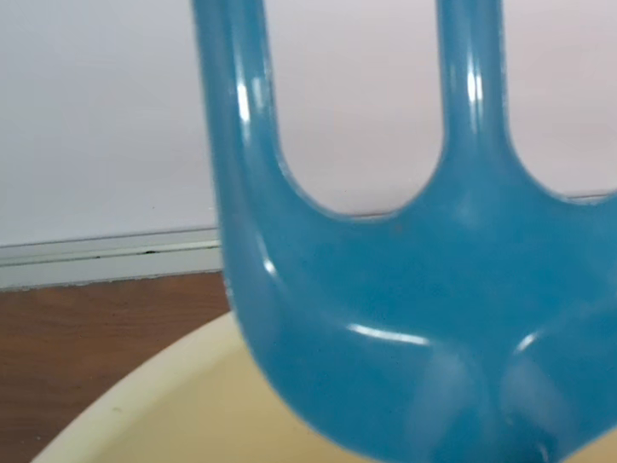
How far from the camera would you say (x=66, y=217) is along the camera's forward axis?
495 millimetres

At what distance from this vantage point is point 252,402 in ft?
0.68

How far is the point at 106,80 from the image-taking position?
396 mm

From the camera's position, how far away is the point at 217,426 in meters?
0.20

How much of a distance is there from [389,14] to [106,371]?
0.28m

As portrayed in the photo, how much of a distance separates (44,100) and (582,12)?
33.1 centimetres

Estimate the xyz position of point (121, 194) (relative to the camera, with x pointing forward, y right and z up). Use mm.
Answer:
(471, -121, 27)

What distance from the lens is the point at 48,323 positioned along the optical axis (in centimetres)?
47.5

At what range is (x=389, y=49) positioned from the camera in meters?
0.34

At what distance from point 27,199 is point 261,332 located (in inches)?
17.22

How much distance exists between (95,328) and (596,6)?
1.257 feet

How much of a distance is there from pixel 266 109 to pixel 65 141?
38.1 centimetres

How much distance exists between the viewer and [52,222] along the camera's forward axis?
1.647ft

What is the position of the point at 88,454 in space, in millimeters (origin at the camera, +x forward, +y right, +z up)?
(186, -53, -54)

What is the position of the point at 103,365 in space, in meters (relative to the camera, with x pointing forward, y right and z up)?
(0.441, -0.119, -0.077)

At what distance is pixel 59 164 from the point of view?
45.5 centimetres

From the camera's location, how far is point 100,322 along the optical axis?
0.46 metres
